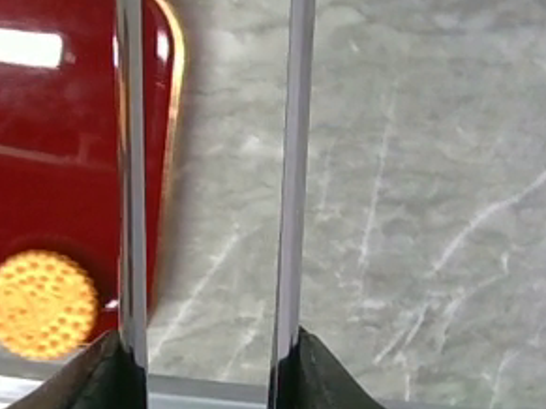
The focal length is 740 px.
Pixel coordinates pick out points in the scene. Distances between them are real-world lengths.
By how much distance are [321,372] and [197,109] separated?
0.670ft

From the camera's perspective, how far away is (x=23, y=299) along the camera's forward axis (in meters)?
0.317

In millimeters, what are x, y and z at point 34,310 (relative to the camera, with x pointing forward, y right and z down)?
(318, -105, 47)

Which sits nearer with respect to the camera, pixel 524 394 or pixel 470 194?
pixel 470 194

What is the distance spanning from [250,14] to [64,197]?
0.362ft

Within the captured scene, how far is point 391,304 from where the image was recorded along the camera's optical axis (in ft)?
1.174

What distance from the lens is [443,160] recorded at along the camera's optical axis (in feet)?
1.066

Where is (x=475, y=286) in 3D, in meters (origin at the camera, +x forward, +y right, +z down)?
(0.356, 0.097, 0.039)

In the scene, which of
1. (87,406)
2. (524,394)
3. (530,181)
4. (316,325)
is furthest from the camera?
(524,394)

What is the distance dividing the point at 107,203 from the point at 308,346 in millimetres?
203

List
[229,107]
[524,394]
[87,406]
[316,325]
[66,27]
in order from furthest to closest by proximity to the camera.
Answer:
[524,394] > [316,325] > [229,107] > [66,27] > [87,406]

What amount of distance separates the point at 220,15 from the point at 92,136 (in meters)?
0.071

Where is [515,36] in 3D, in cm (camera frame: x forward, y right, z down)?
(30.3, 9.6, -6.6)

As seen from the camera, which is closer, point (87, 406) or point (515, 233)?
point (87, 406)

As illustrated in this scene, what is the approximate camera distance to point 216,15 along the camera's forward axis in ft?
0.953

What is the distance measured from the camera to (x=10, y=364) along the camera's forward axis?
0.360 metres

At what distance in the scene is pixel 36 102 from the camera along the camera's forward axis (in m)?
0.297

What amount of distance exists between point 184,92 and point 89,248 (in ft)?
0.274

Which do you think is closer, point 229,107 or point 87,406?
point 87,406

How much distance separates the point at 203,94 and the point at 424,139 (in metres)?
0.096

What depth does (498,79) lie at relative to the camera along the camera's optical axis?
1.019 ft

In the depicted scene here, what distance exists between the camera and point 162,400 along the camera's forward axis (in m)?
0.376

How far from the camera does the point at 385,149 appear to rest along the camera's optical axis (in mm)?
321
